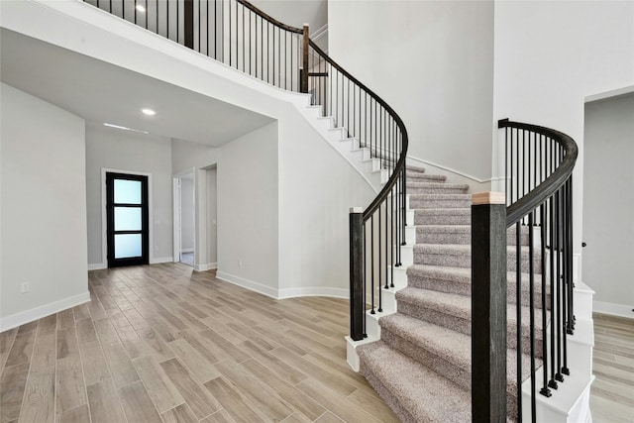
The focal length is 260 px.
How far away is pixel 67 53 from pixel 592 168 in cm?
558

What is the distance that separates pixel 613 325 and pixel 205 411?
13.1 ft

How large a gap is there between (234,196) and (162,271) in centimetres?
249

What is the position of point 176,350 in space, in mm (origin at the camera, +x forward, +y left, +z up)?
(2215, 1208, -1195)

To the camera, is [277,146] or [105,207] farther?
[105,207]

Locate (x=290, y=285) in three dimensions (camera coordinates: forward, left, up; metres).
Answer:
(3.69, 0.38, -1.07)

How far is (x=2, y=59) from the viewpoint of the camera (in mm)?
2270

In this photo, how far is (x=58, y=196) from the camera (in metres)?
3.24

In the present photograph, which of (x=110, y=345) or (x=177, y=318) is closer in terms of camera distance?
(x=110, y=345)

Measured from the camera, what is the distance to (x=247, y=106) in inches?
130

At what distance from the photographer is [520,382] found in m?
1.04

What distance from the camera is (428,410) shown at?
1.29 metres

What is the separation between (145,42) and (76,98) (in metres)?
1.27

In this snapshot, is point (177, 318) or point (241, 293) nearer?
point (177, 318)

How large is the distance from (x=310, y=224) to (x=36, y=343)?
119 inches

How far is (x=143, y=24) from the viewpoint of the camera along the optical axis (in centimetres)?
533

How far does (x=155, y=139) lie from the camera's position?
6516 mm

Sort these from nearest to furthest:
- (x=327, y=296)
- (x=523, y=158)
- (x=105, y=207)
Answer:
(x=523, y=158)
(x=327, y=296)
(x=105, y=207)

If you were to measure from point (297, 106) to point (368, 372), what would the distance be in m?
3.37

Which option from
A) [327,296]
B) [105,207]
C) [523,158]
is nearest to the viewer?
[523,158]

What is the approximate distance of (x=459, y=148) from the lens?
12.3 ft

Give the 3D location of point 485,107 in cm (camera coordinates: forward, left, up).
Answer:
(347, -228, 140)

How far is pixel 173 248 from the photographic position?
665 centimetres
